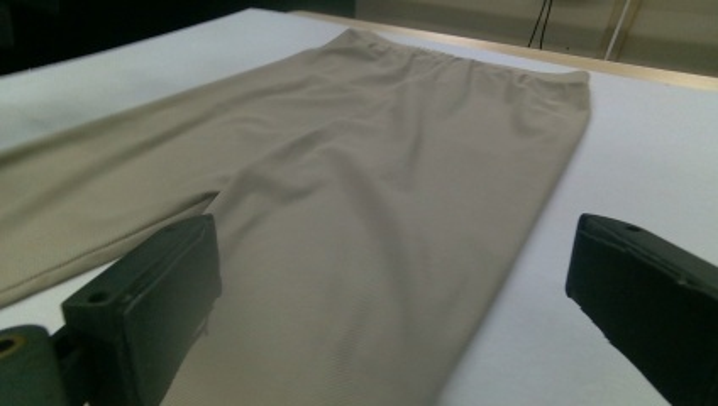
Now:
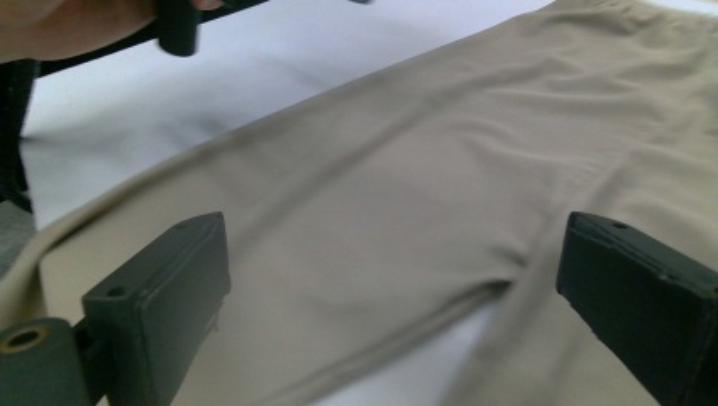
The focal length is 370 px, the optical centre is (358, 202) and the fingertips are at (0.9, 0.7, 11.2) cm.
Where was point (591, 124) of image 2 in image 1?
[323, 111]
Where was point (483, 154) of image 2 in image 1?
[245, 134]
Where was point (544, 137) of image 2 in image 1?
[289, 121]
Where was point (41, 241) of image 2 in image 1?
out of view
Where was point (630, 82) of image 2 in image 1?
[359, 86]
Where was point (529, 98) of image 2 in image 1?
[291, 100]
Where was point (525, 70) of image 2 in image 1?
[295, 83]
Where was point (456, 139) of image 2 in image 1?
[230, 127]
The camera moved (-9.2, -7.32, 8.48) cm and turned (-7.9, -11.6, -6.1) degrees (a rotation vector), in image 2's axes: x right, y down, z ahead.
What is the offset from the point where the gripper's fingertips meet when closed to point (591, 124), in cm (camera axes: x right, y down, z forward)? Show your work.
Match in image 1: (323, 111)
Lens distortion: small
Corrected for the turn = (323, 111) rotated by (7.9, 11.6, 6.1) degrees = (411, 55)
Parallax in x = 411 - 591 = -180 px
Pixels from centre = 411 - 358 = 53 px
Depth = (focal length · move right - pixels from centre · move ahead) / parallax = (370 · (-9.2) - 53 · 8.48) / (-180) = (-3404 - 449.44) / (-180) = -3853.44 / (-180) = 21.4 cm
Right of the camera ≈ 13.7 cm
Down from the camera ≈ -4.6 cm
Offset = (right, down, depth) - fingertips = (13.7, -4.6, 21.4) - (0.9, 0.7, 11.2) = (12.8, -5.3, 10.2) cm
Would closing now pinch that exact spot? no
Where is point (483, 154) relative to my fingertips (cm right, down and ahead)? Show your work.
Match in image 1: (245, 134)
Lens distortion: small
Corrected for the turn = (245, 134) rotated by (7.9, 11.6, 6.1) degrees = (331, 75)
Parallax in x = 331 - 483 = -152 px
Pixels from centre = 331 - 358 = -27 px
Depth = (focal length · move right - pixels from centre · move ahead) / parallax = (370 · (-9.2) - (-27) · 8.48) / (-152) = (-3404 - (-228.96)) / (-152) = -3175.04 / (-152) = 20.9 cm
Right of the camera = (x - centre x) · depth / focal length = (483 - 358) · 20.9 / 370 = 7.1 cm
Down from the camera = (y - centre y) · depth / focal length = (154 - 202) · 20.9 / 370 = -2.7 cm
Offset = (right, down, depth) - fingertips = (7.1, -2.7, 20.9) - (0.9, 0.7, 11.2) = (6.2, -3.4, 9.7) cm
Would closing now pinch that exact spot? no
